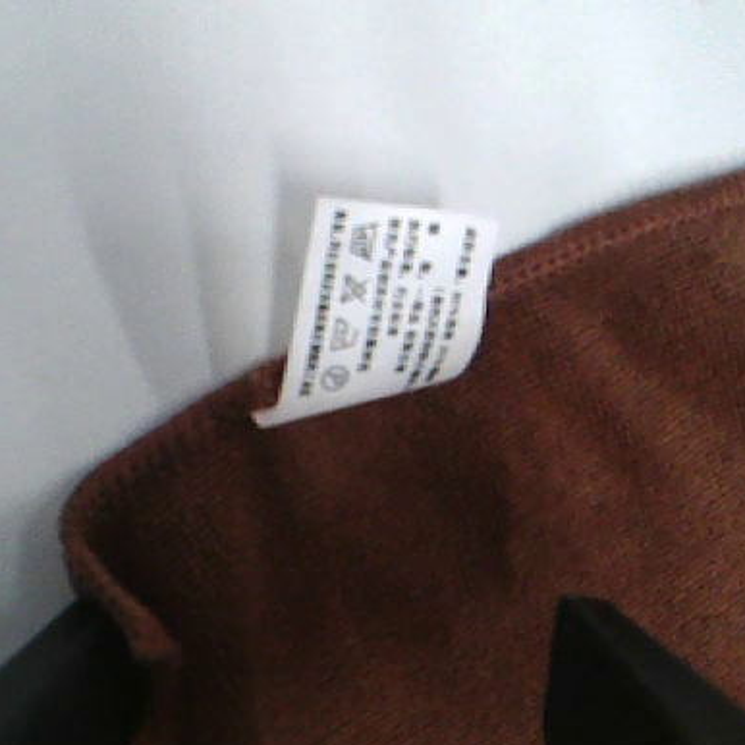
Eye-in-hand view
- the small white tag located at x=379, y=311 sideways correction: Right: 6 millimeters
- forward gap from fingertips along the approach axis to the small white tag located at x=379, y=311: 8 millimeters
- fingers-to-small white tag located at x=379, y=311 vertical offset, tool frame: Up: 45 millimeters
